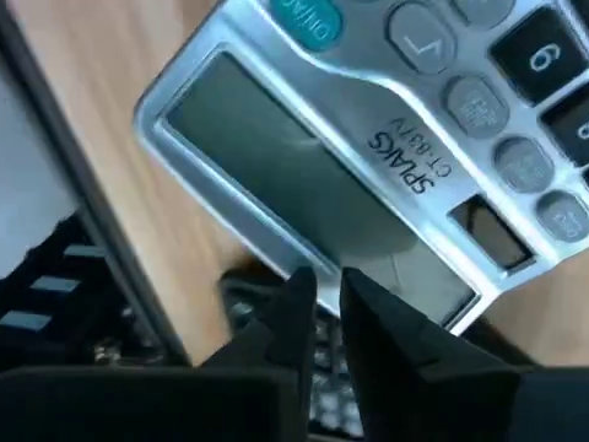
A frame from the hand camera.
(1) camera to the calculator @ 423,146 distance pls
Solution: 3.7 in.
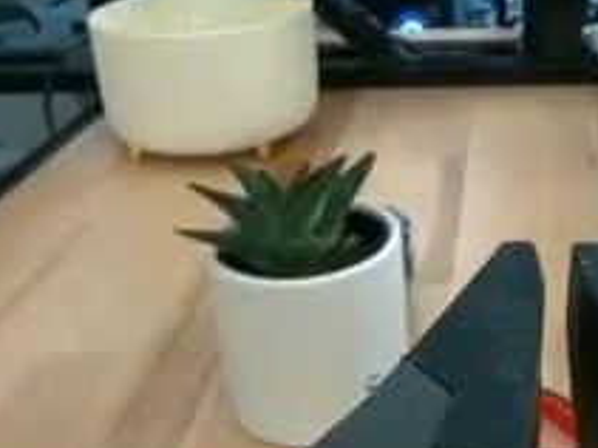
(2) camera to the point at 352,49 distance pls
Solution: 29.5 in.
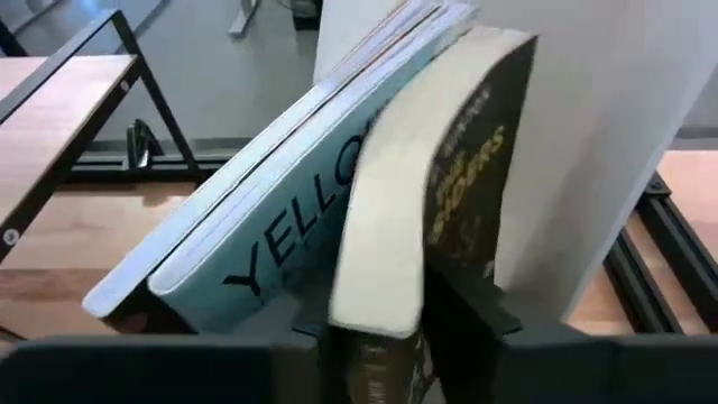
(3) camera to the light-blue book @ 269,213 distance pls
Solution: 3.1 in.
